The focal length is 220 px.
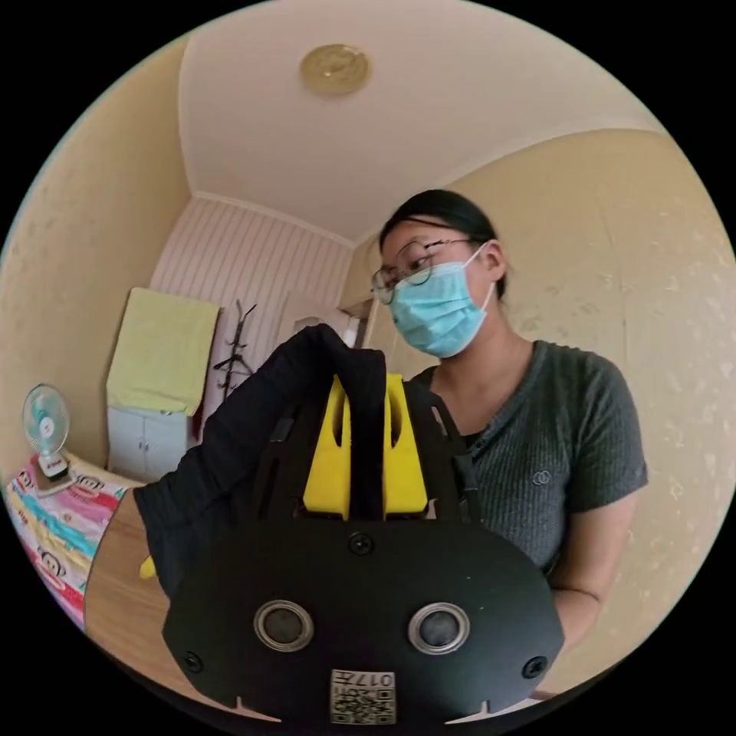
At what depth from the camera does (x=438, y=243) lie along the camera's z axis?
231 mm
